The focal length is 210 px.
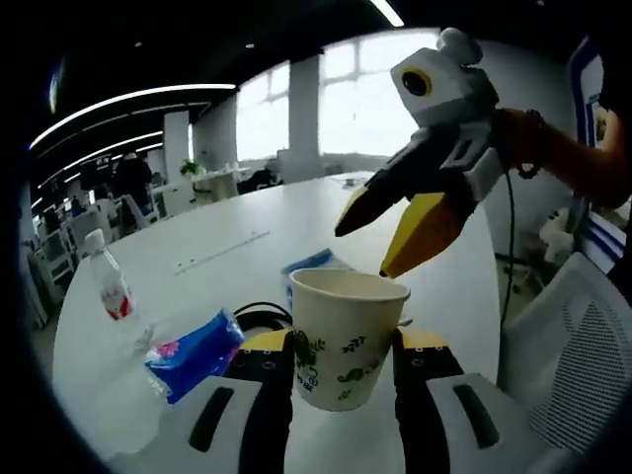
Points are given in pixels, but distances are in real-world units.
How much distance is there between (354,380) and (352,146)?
277.9cm

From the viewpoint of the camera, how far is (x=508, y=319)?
3.328 feet

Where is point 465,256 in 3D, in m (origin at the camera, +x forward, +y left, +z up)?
(0.436, -0.306, -0.033)

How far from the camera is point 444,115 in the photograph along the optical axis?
12.3cm

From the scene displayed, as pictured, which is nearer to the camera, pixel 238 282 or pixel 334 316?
pixel 334 316

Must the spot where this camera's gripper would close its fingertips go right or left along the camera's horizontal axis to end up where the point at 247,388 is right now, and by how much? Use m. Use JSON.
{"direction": "left", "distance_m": 0.029}

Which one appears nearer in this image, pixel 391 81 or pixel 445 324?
pixel 445 324

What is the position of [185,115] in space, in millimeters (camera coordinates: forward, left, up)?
(3648, 4030, 3366)

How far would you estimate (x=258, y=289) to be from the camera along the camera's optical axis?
33.3 centimetres

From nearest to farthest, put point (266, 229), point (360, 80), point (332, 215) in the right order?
1. point (266, 229)
2. point (332, 215)
3. point (360, 80)

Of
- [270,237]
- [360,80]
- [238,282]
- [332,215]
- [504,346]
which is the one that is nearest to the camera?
[504,346]

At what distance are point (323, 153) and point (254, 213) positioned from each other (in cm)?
237.3

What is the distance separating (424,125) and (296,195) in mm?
878

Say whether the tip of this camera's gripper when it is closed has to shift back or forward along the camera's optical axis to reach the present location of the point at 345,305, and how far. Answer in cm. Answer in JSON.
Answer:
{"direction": "back", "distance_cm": 3.8}

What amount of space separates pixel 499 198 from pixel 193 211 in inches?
96.03

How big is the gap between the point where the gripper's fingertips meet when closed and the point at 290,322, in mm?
160

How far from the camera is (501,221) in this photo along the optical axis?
1664mm

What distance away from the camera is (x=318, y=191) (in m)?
1.07

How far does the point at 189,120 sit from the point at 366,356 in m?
6.74

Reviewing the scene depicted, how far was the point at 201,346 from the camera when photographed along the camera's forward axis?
169mm

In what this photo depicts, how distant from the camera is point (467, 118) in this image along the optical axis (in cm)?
10.8

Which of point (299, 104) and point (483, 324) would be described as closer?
point (483, 324)

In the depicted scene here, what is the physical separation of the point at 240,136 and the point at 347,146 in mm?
2649

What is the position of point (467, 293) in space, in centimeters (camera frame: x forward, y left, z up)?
(31.4, -23.0, -9.1)

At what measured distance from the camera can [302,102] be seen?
261.5cm

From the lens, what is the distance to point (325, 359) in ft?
0.30

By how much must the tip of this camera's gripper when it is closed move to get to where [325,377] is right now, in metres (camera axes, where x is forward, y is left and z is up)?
(-0.031, 0.004, -0.020)
